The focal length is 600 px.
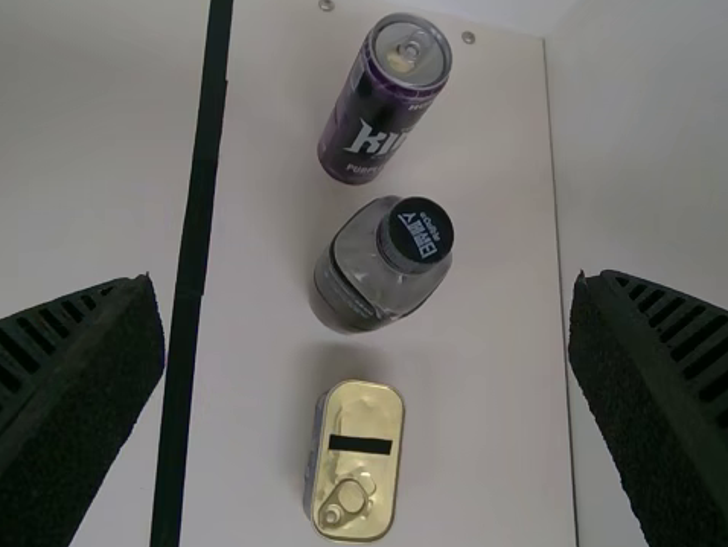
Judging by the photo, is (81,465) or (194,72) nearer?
(81,465)

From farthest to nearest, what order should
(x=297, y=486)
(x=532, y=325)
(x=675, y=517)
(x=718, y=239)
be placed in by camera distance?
(x=532, y=325)
(x=297, y=486)
(x=718, y=239)
(x=675, y=517)

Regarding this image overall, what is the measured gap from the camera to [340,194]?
0.491 m

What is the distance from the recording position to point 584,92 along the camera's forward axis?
20.42 inches

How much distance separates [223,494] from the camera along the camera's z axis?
1.361 ft

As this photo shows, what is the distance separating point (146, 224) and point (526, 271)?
31.1 cm

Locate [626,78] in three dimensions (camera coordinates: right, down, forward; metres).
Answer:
(0.213, -0.158, 0.465)

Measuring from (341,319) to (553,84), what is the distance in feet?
1.095

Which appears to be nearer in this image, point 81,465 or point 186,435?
point 81,465

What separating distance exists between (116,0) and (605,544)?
1.865 ft

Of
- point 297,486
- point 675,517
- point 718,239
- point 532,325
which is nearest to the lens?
point 675,517

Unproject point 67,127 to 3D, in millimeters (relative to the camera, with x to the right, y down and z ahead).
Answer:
(-215, -107, 447)

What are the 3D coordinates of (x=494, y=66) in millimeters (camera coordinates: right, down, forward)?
(127, -201, 566)

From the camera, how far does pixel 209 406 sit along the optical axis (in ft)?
1.399

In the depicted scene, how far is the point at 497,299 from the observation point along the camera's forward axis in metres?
0.506

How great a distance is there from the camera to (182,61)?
482 mm

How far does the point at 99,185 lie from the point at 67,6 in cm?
14.9

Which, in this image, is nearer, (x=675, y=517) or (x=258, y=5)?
(x=675, y=517)

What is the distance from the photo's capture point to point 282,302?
18.00 inches

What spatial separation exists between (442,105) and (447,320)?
198 mm

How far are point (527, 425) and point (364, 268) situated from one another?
0.768 ft

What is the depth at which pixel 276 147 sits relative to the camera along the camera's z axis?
486 mm

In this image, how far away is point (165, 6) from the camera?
490mm
